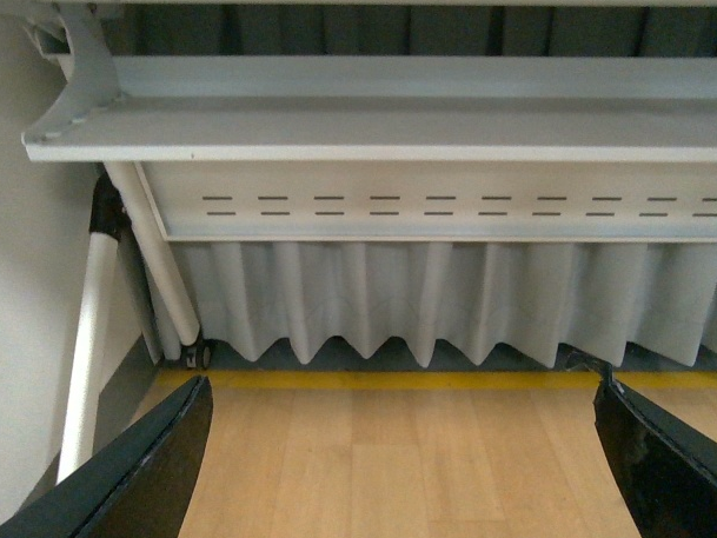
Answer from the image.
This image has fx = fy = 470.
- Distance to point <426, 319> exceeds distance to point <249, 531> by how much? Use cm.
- 24 centimeters
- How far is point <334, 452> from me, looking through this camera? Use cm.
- 81 centimeters
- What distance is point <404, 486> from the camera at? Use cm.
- 75 centimeters
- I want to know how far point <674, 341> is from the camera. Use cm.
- 89 centimeters
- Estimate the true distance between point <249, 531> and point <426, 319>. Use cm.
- 48 centimeters
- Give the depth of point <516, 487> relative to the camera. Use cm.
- 75 centimeters
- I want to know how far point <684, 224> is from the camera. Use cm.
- 84 centimeters
